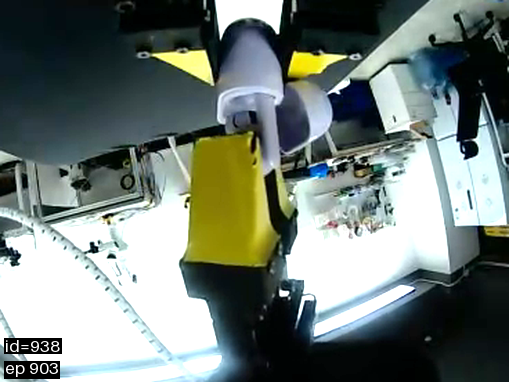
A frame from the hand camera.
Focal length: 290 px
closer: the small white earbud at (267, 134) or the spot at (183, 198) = The small white earbud at (267, 134).
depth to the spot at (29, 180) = 199 cm.
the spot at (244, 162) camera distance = 8 cm.
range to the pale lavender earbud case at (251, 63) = 9 cm.
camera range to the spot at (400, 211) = 360 cm.
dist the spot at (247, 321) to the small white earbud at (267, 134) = 6 cm.
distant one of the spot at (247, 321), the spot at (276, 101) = The spot at (276, 101).
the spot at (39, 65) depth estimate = 24 cm.
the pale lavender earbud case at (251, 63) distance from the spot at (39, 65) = 29 cm.
